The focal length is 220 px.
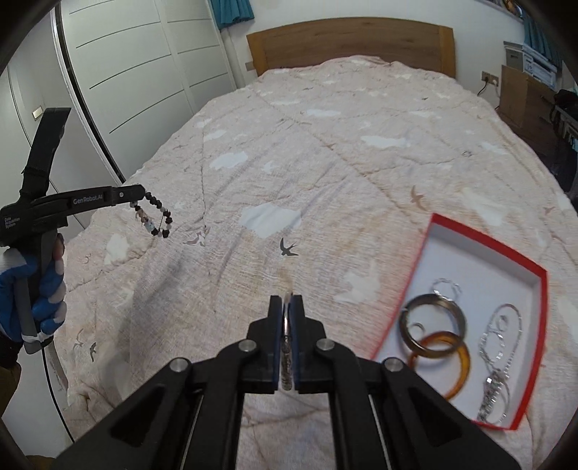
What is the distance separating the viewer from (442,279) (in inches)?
8.39

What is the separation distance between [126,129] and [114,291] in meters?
1.036

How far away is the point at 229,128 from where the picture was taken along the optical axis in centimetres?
66.6

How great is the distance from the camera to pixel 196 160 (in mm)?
557

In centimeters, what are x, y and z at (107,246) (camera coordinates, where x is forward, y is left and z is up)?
(39.4, 41.6, -0.7)

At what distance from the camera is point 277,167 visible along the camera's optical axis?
16.61 inches

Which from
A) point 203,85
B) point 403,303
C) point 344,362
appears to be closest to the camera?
point 344,362

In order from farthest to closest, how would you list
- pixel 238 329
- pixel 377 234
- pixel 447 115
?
pixel 447 115, pixel 377 234, pixel 238 329

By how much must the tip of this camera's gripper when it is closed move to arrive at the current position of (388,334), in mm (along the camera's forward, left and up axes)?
(62, -101, -54)

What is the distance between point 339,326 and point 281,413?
0.347 ft

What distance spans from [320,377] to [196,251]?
29.4 centimetres

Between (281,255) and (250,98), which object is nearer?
(281,255)

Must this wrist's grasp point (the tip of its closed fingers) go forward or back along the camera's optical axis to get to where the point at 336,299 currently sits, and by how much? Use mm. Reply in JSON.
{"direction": "forward", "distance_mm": 101}

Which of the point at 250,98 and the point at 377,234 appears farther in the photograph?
the point at 250,98

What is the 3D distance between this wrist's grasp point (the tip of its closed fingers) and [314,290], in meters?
0.118

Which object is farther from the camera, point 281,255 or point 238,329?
point 281,255

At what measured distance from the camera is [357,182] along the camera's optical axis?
0.347m

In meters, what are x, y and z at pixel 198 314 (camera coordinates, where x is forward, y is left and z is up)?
(0.256, 0.111, -0.089)

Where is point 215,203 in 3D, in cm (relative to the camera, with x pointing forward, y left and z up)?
(39.0, 12.9, 7.5)

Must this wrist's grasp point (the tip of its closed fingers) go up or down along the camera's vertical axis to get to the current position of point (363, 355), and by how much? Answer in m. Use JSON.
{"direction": "down", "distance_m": 0.070}

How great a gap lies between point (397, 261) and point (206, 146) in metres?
0.619

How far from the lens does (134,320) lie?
0.268 m

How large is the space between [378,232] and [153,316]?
0.335 meters

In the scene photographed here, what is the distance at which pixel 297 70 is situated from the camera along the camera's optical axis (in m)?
1.109

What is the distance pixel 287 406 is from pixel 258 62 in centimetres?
203.2

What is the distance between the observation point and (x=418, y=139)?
431mm

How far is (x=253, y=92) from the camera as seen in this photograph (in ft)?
3.270
